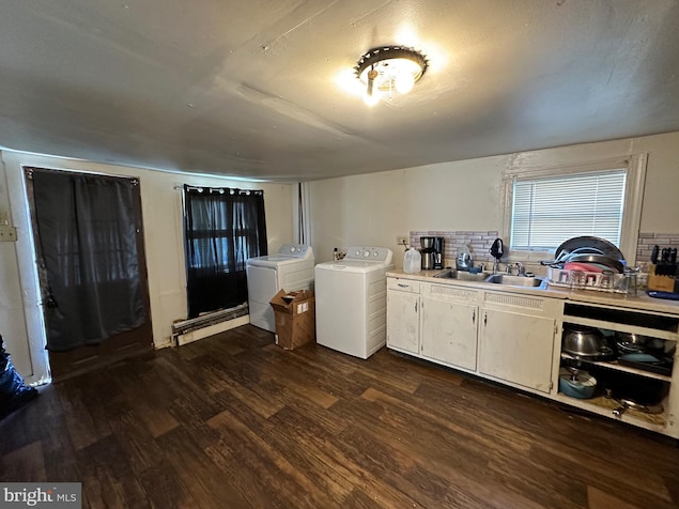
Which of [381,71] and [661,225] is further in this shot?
[661,225]

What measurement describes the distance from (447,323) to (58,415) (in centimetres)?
326

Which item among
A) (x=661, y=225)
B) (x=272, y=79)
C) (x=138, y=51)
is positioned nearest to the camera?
(x=138, y=51)

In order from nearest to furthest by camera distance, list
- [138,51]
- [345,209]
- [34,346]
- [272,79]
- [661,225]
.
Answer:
1. [138,51]
2. [272,79]
3. [661,225]
4. [34,346]
5. [345,209]

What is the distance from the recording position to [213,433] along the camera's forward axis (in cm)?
195

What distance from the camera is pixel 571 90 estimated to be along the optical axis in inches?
54.0

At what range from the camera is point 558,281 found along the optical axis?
2230 mm

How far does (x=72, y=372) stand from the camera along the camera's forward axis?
9.05ft

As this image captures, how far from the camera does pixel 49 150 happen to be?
2292 mm

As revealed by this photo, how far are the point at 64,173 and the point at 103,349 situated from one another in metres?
1.77

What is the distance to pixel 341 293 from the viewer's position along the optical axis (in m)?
3.03

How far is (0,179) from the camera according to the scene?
7.60 feet

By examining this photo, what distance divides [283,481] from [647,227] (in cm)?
316

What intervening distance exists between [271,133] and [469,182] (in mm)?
2107

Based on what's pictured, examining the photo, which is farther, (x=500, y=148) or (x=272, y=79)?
(x=500, y=148)

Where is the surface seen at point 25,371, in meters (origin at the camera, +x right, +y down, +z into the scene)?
(-2.81, 1.05, 2.51)

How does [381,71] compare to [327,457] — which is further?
[327,457]

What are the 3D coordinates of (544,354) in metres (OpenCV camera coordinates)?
(1.57, 0.76, 2.14)

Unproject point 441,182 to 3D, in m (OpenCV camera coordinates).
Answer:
(1.14, -0.81, 3.13)

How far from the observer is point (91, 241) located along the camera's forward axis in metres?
2.75

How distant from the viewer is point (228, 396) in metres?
2.37

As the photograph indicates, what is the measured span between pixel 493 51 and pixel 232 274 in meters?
3.66

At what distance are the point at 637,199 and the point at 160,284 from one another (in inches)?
183
